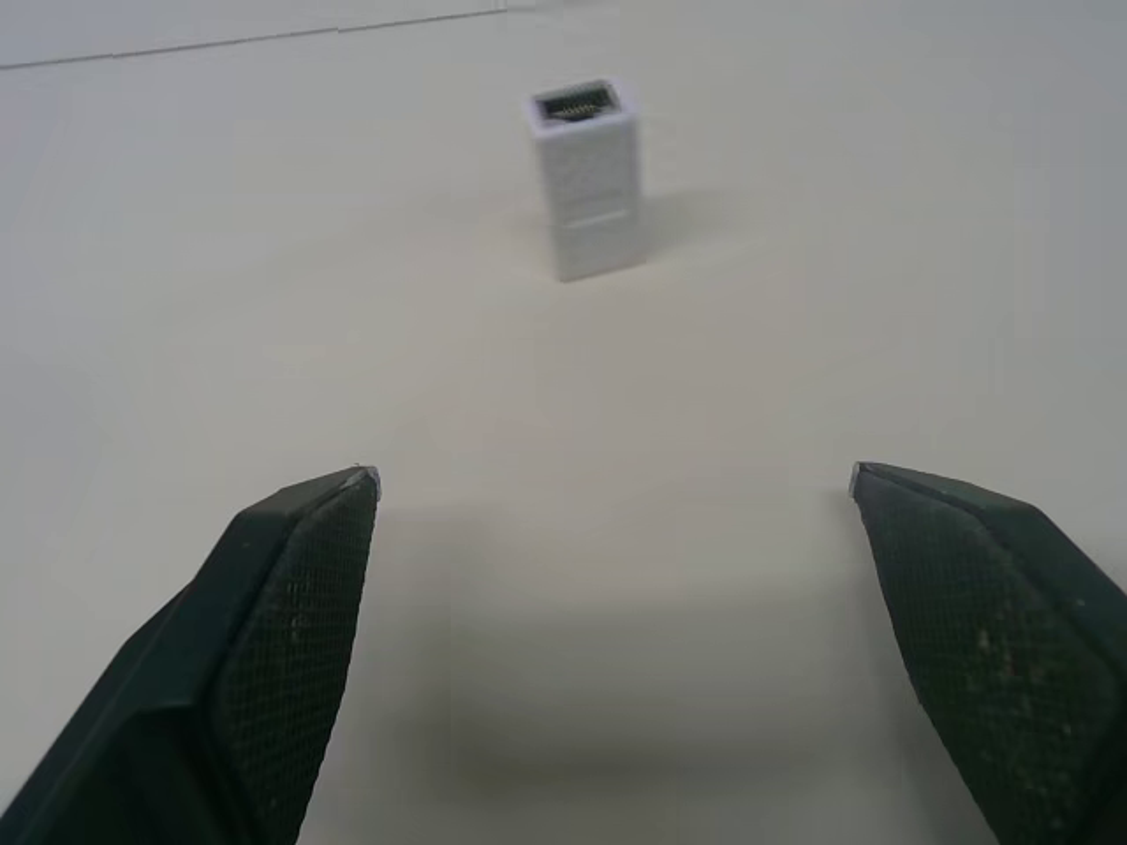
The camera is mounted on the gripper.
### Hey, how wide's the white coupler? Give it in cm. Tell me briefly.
Just about 1.7 cm.

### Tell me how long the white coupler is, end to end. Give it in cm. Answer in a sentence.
I'd put the white coupler at 3.5 cm.

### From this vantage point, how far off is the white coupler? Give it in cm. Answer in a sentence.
The camera is 12.0 cm from the white coupler.

